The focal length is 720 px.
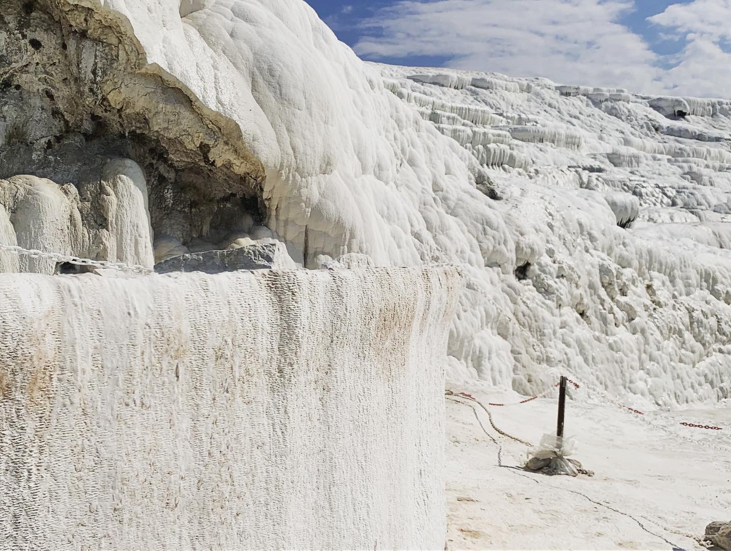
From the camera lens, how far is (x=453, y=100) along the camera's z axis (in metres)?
25.3

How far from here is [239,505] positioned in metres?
2.43

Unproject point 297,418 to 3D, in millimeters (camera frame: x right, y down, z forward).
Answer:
(-254, 536, 2707)

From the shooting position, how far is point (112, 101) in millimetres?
6195

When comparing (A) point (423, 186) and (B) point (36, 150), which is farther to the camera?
(A) point (423, 186)

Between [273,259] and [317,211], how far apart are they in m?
4.17

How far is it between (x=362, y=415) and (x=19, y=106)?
180 inches

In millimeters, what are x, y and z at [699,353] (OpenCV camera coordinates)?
(6199, 1452, 13422)

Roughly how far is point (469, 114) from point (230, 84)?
14458mm

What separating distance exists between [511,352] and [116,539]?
9.23 meters

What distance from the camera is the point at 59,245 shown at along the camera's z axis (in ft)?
19.0

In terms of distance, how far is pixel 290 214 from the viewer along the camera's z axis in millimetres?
7297

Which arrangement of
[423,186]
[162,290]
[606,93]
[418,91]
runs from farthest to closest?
1. [606,93]
2. [418,91]
3. [423,186]
4. [162,290]

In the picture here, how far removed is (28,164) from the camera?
6.04 meters

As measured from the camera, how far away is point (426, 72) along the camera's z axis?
96.0 ft

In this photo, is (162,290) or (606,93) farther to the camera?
(606,93)

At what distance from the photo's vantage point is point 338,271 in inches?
114

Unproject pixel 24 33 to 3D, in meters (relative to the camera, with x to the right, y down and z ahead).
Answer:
(-2.74, -1.94, 5.81)

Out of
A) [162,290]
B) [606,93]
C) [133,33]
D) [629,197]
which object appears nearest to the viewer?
[162,290]

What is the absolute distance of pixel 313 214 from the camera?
7.46 meters

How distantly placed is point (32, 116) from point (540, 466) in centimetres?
529

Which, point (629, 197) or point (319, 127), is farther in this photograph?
point (629, 197)

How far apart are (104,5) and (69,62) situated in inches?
29.4
